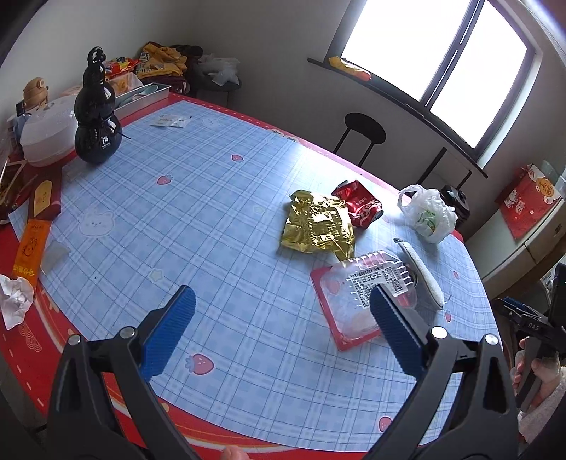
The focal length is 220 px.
[request] Estimate the true distance between pixel 309,317 and pixel 316,287. Report lengths in centimeters.
[reply] 4.7 cm
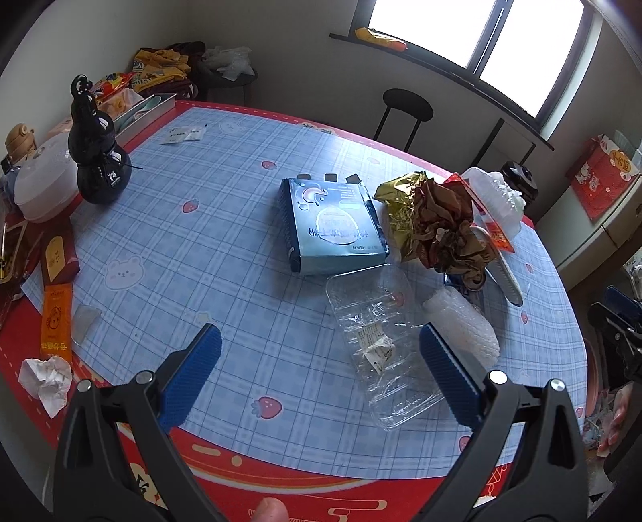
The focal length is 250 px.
[request] Estimate the true distance between the desk at 225,248 and pixel 502,150. Report lengths in centimeters.
[reply] 167.1 cm
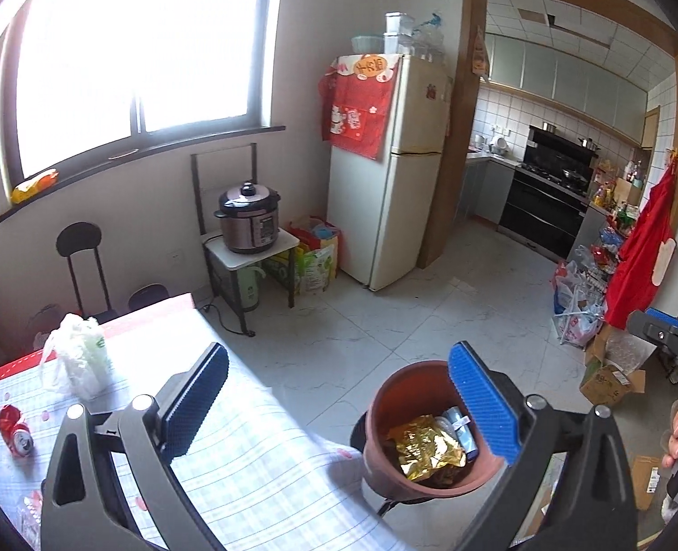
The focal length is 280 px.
[request] Estimate the true distance between the checked tablecloth at 259,465 and the crumpled gold foil bag at 429,447. Report lengths in centimeters.
[reply] 29.8 cm
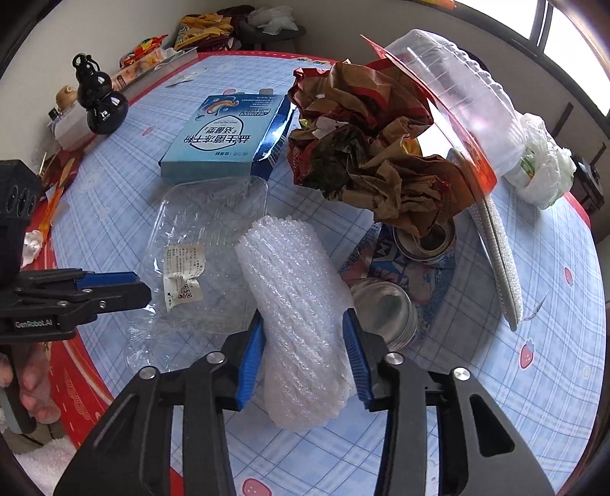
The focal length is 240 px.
[request] Estimate the true distance between pixel 335,165 and pixel 382,326. Report lengths in centimeters.
[reply] 11.6 cm
